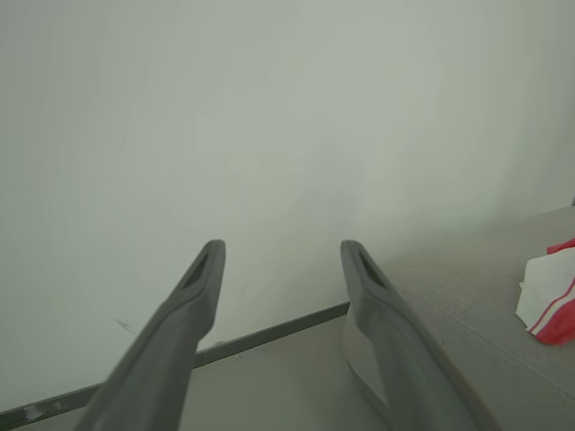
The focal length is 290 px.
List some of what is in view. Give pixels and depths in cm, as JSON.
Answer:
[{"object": "pale wall", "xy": [265, 120], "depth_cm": 61.1}, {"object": "dark baseboard", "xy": [277, 332], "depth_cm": 82.4}]

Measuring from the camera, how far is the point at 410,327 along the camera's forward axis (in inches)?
2.65

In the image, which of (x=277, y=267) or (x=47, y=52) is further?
(x=277, y=267)

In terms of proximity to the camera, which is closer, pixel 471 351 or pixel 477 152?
pixel 471 351

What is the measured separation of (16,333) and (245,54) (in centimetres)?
67.0

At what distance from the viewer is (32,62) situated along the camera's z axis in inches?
16.50

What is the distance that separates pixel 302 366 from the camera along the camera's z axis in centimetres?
74.4

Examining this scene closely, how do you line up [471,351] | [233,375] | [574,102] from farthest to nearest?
1. [574,102]
2. [233,375]
3. [471,351]

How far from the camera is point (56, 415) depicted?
1.875ft

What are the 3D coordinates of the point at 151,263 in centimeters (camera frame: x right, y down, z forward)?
(-27.8, 9.8, 59.2)

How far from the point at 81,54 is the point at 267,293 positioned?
2.009 ft

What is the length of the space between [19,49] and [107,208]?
0.861ft

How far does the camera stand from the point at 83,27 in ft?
1.426

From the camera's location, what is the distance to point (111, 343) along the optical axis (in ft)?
1.972

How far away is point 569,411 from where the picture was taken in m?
0.299

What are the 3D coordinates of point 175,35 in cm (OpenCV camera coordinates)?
(-18.7, -30.2, 49.4)

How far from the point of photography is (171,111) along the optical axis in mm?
527

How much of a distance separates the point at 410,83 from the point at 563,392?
2.298 feet
